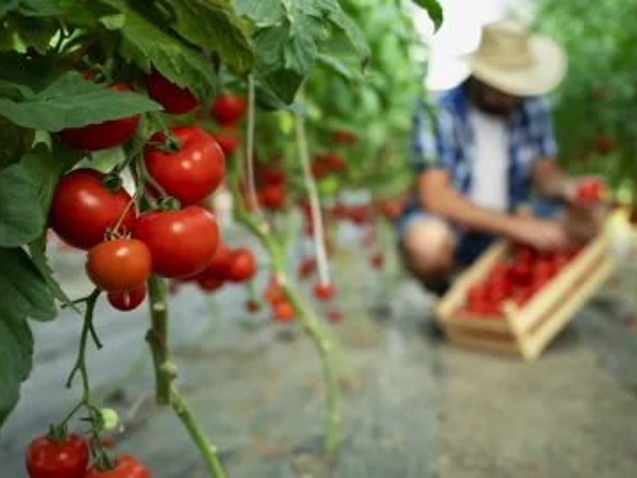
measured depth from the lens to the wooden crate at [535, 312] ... 2.62 metres
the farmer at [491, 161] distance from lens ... 3.17 metres
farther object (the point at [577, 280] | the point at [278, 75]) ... the point at [577, 280]
